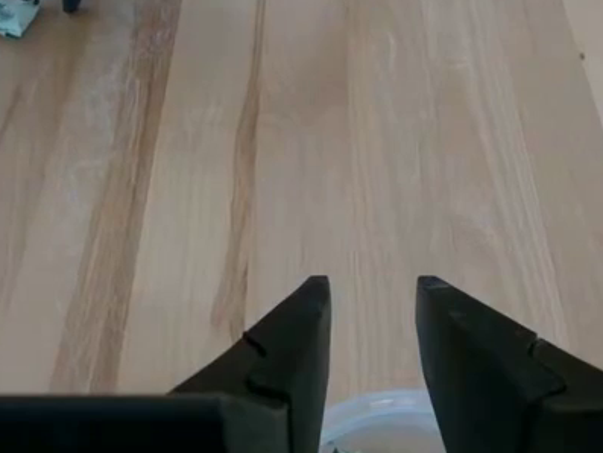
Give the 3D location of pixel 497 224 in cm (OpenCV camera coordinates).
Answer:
(9.5, -0.1, 23.3)

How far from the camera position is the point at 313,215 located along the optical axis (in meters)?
0.230

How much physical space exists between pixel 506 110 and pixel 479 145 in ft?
0.099

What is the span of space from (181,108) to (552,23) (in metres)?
0.229

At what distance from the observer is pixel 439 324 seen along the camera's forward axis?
0.087m

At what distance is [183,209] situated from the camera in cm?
23.1

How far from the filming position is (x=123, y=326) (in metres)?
0.210

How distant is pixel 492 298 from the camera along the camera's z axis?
21.9cm

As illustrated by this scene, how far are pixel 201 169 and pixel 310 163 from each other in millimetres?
53

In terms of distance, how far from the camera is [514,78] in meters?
0.271

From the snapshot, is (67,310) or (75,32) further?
(75,32)

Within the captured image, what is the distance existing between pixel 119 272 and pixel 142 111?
83 millimetres

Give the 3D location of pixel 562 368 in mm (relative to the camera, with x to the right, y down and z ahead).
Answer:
(35, 19, 64)

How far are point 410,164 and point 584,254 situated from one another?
9.3 centimetres

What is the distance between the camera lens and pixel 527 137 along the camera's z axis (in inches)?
10.02

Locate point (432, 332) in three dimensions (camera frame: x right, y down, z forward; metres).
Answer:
(0.025, 0.020, 0.092)

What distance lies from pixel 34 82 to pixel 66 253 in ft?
0.311

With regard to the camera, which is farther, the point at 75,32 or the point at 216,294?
the point at 75,32

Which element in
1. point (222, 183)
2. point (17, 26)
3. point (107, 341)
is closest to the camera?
point (107, 341)

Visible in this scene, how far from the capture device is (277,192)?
9.21 inches

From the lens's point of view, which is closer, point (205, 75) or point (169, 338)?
point (169, 338)

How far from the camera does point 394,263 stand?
224 millimetres

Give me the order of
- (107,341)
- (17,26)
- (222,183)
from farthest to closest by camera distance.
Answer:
1. (17,26)
2. (222,183)
3. (107,341)
